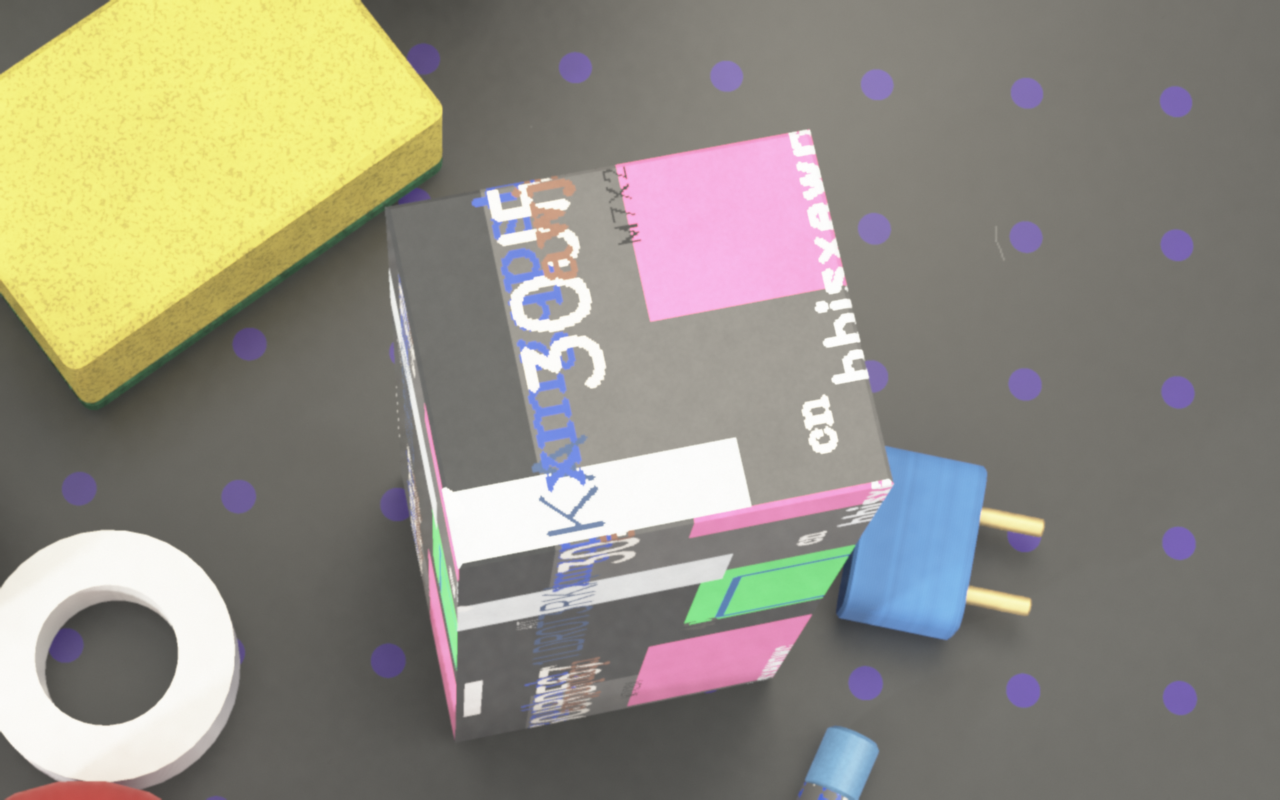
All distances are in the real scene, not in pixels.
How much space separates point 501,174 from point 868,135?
0.295 ft

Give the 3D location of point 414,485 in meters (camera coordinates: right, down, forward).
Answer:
(-0.047, 0.018, 0.650)

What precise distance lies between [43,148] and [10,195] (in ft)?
0.043

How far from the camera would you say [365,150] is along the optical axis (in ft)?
2.305

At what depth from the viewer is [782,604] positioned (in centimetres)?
61.9

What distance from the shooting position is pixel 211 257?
69.4 cm

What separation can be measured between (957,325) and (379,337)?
13.8 cm

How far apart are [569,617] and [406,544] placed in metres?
0.146

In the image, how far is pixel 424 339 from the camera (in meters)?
0.523

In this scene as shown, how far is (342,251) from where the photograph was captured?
73.9 cm

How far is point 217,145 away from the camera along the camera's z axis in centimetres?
70.1

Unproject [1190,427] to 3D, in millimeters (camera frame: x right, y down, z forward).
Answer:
(132, 7, 740)

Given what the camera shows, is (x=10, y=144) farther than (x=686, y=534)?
Yes

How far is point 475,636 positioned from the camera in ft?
1.903

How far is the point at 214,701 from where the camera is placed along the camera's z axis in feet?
2.266

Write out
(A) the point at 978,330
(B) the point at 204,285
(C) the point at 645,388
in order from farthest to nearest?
(A) the point at 978,330, (B) the point at 204,285, (C) the point at 645,388

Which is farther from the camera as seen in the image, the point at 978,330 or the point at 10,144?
the point at 978,330
